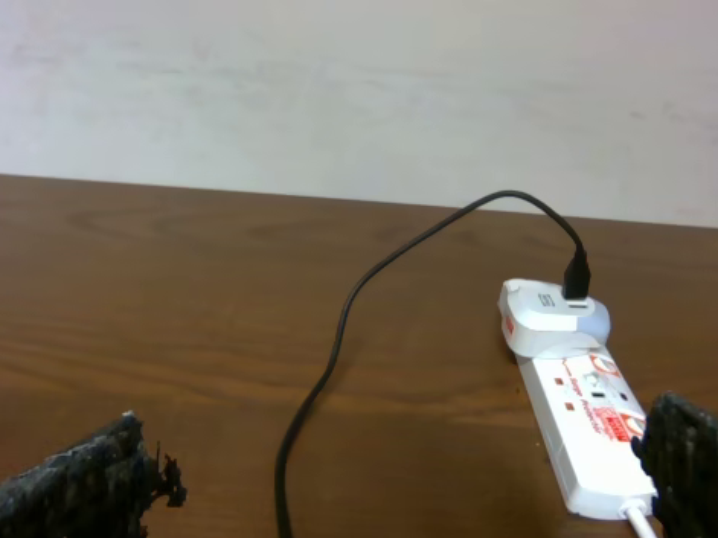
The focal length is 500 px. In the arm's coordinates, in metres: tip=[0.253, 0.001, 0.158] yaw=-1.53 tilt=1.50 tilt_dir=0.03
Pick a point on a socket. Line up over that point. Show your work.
Socket: pixel (590, 419)
Going straight down, the gripper lands: below the image
Offset right in the image ≈ 0.137 m
Offset up in the image ≈ 0.153 m
Image right, in the arm's axes = (cos(yaw), sin(yaw)) = (cos(-1.53), sin(-1.53)) = (0.041, -0.999)
Image up, in the arm's axes = (-sin(yaw), cos(yaw)) = (0.999, 0.041)
Move = offset right × image right + offset up × image up = 0.137 × (0.041, -0.999) + 0.153 × (0.999, 0.041) = (0.158, -0.131) m
New position = tip + move = (0.253, 0.001) + (0.158, -0.131) = (0.411, -0.130) m
Length of the move = √(0.158² + (-0.131)²) = 0.205 m
Lined up already (within 0.02 m)? 0.205 ≥ 0.02, so no
